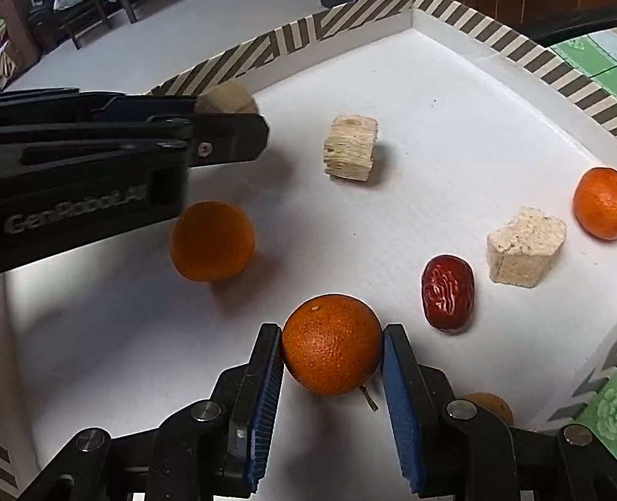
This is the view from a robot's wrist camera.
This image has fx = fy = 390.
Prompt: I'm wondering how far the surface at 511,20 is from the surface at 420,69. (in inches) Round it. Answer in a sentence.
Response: distance from the surface at 420,69 to the surface at 511,20 is roughly 51 in

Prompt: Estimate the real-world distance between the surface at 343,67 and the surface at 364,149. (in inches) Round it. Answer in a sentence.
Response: Between the surface at 343,67 and the surface at 364,149, the distance is 4 in.

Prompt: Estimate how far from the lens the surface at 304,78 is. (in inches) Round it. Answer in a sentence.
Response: The range from the camera to the surface at 304,78 is 9 in.

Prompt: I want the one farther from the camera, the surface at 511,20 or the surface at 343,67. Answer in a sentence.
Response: Between the surface at 511,20 and the surface at 343,67, the object deeper in the scene is the surface at 511,20.

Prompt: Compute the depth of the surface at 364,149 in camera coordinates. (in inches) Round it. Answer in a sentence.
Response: The depth of the surface at 364,149 is 6 in.

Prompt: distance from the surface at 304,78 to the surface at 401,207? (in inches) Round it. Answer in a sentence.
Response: Measured in 3D, the distance from the surface at 304,78 to the surface at 401,207 is 4 in.

